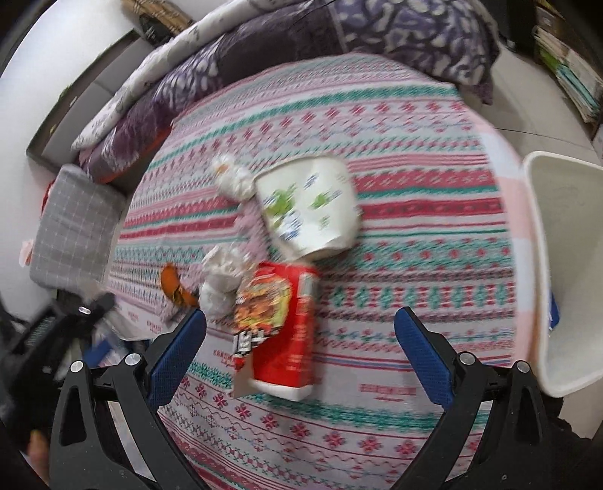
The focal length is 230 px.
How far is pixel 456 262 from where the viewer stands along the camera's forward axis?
13.9cm

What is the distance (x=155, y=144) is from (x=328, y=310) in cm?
76.0

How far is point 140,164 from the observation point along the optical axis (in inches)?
29.58

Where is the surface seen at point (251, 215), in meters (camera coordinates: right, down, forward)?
(-0.046, -0.029, 0.209)

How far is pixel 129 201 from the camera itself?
105.4cm

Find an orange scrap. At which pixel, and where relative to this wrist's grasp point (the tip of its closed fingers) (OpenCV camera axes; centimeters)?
[175, 288], offset (-13.5, 0.9, 9.0)

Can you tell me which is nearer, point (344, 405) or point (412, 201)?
point (344, 405)

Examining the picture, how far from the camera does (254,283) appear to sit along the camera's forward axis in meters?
0.15

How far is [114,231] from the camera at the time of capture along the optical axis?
104.0cm

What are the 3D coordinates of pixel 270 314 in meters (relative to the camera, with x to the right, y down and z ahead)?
(-0.019, 0.040, 0.131)

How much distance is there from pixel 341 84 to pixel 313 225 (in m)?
0.22

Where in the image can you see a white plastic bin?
[565, 264]

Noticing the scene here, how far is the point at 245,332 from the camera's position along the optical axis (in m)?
0.13

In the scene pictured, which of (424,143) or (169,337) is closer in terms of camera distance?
(169,337)

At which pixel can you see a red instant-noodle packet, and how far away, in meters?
(286, 332), 0.136 meters

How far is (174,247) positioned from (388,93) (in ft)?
1.06

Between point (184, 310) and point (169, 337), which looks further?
point (184, 310)

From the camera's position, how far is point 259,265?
15.3cm

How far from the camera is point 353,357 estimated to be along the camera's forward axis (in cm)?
15.0

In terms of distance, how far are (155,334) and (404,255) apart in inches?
11.75
